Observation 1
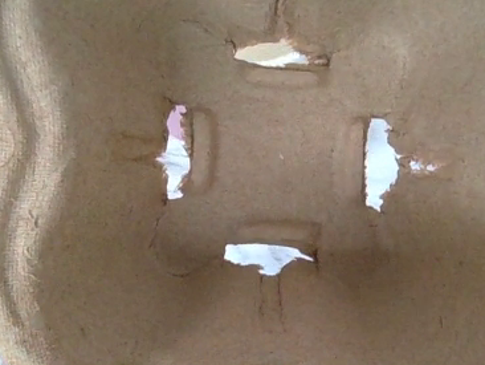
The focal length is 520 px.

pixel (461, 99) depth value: 3.8 inches
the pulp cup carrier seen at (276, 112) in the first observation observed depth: 4.5 inches
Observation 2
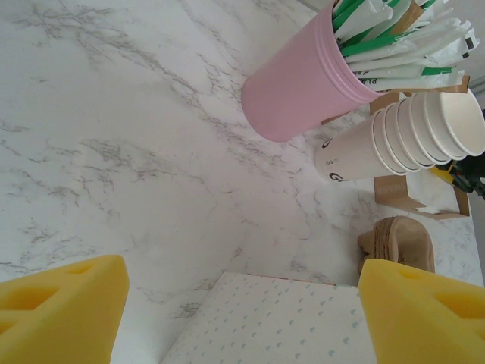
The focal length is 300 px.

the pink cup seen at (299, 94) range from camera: 12.7 inches
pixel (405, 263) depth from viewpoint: 17.4 inches
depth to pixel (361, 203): 19.1 inches
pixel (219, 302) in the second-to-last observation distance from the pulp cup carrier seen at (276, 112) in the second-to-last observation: 1.7 inches
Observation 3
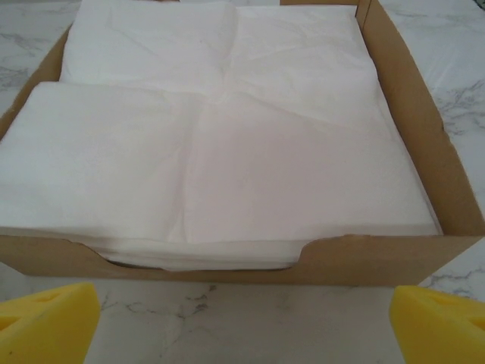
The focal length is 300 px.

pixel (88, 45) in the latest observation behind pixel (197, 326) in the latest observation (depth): 2.1 inches
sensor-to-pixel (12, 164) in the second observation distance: 9.9 inches
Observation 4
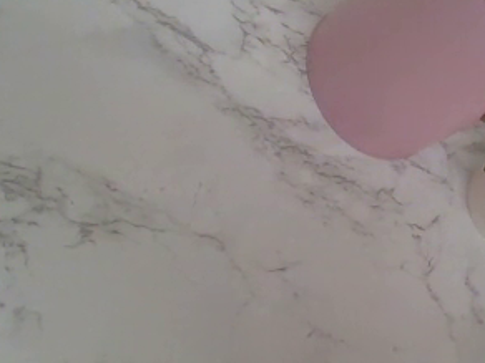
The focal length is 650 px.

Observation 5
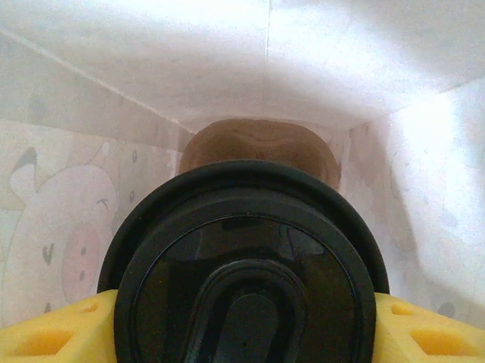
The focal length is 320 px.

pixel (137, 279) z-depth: 3.0 inches
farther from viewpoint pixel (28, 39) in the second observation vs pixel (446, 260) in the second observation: pixel (446, 260) in the second observation
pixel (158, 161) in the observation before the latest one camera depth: 13.4 inches
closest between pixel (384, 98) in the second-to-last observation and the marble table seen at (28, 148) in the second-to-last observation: the marble table seen at (28, 148) in the second-to-last observation
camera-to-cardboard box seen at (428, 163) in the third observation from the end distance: 5.5 inches
